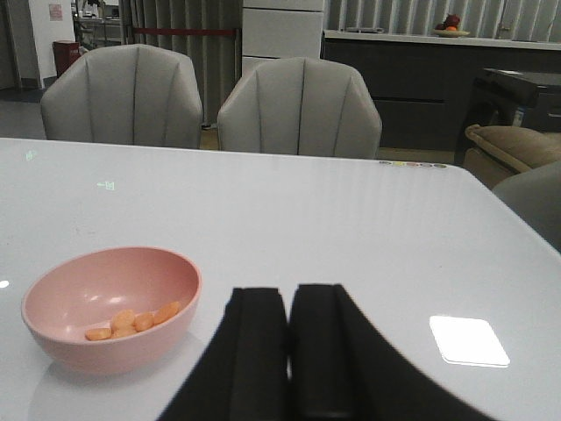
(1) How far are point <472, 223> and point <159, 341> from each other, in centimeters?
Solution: 50.2 centimeters.
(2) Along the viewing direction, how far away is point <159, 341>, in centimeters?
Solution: 31.7 centimeters.
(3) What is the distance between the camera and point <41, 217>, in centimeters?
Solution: 59.4 centimeters.
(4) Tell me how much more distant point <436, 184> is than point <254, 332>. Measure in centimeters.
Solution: 69.9 centimeters.
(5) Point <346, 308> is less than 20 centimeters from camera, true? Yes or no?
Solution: Yes.
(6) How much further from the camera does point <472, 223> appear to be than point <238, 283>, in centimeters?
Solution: 17.7 centimeters.
